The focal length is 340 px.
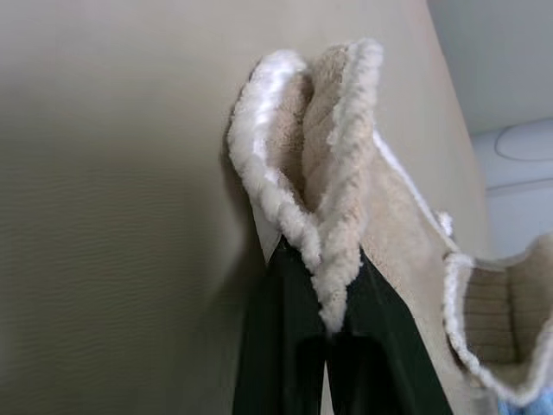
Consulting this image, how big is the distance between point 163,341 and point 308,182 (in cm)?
5.2

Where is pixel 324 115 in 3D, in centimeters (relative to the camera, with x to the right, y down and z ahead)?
(1.3, -2.6, 9.5)

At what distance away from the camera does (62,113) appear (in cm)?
6.9

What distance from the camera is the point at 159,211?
0.264 ft

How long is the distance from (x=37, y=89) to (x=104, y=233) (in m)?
0.03

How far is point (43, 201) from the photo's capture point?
6.4 centimetres

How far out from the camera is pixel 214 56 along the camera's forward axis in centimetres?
10.5

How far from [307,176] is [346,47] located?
0.144 ft

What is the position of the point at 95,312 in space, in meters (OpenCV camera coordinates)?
(-0.036, 0.021, 0.067)

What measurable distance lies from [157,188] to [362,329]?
0.180ft

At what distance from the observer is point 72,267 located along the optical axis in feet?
0.22

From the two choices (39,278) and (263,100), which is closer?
(39,278)

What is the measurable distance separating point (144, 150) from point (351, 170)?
0.05 metres

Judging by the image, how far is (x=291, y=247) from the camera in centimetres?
7.2

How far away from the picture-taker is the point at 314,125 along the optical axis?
3.91 inches

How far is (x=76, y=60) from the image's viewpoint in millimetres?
72

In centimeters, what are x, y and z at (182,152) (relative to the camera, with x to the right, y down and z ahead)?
(-2.4, -1.4, 8.9)

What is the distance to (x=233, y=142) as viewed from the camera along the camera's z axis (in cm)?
9.3

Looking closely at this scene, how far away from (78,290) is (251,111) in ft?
0.20

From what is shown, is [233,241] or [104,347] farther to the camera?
[233,241]
